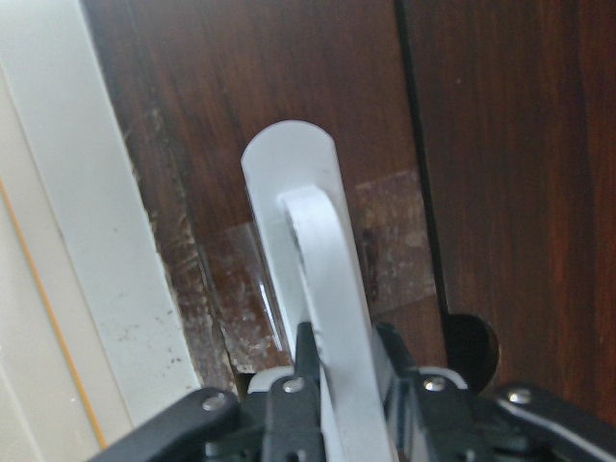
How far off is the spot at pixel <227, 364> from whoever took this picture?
About 17.0 centimeters
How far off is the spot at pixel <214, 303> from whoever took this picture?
About 16.5 centimeters
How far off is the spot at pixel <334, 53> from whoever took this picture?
About 15.1 centimeters
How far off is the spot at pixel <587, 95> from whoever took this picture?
About 16.6 centimeters
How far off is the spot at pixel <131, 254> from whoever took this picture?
About 15.9 centimeters
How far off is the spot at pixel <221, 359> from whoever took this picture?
About 16.9 centimeters
